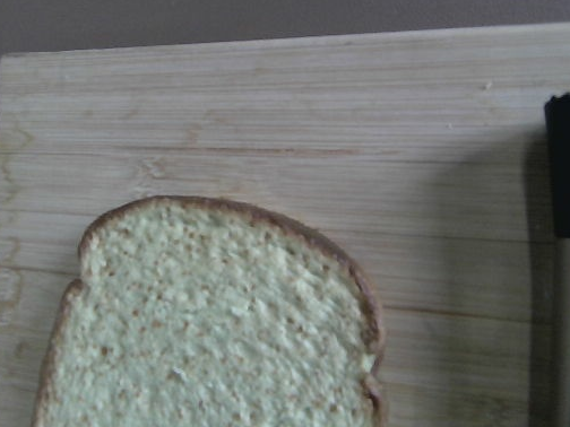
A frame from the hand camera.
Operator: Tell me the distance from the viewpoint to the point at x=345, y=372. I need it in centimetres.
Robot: Its depth is about 14.9 cm.
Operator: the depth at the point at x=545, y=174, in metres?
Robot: Roughly 0.152 m from the viewpoint.
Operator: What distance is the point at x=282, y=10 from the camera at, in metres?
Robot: 0.194 m from the camera.
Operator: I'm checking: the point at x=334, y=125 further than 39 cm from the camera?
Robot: No.
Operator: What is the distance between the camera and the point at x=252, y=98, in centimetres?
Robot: It's 17.8 cm away.
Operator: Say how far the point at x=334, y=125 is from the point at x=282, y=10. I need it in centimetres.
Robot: It comes to 5.6 cm.
